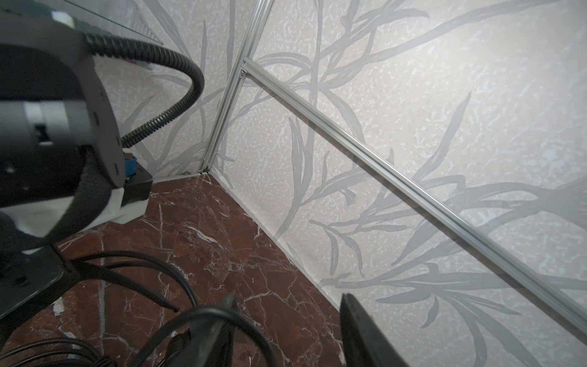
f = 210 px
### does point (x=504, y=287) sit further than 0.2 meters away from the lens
yep

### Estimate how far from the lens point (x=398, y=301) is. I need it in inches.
22.1 inches or so.

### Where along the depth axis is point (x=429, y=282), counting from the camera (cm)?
Roughly 51.7 centimeters from the viewpoint.

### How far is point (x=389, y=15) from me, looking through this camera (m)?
Its depth is about 0.469 meters.

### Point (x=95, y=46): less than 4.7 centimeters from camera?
nope

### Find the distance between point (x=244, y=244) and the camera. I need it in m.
0.619 meters from the camera.

